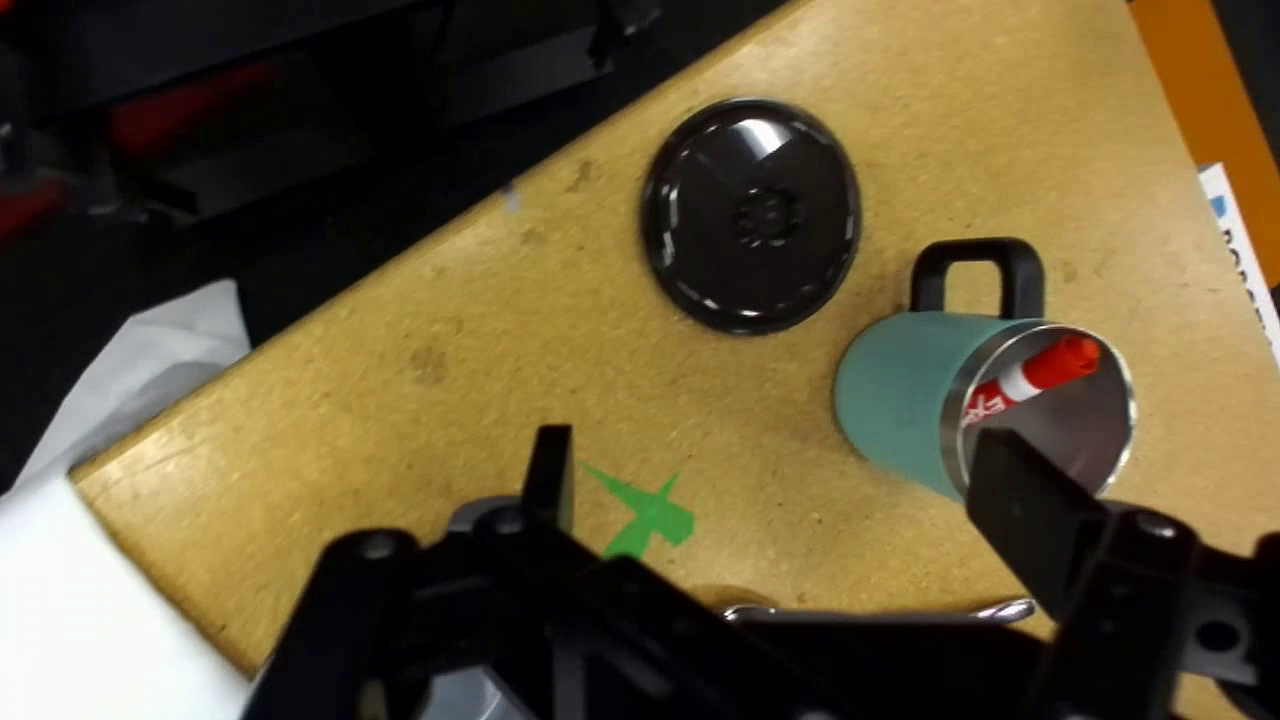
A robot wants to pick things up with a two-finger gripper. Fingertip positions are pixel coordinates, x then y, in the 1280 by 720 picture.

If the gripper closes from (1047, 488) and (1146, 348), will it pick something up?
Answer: No

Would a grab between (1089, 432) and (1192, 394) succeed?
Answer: No

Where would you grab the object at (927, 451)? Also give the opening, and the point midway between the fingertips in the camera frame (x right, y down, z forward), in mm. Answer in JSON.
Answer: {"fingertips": [[969, 427], [1070, 277]], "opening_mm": 82, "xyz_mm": [173, -5, 333]}

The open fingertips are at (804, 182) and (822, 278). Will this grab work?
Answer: No

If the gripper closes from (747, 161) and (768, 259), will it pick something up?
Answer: Yes

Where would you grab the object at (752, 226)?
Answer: [[740, 141], [785, 274]]

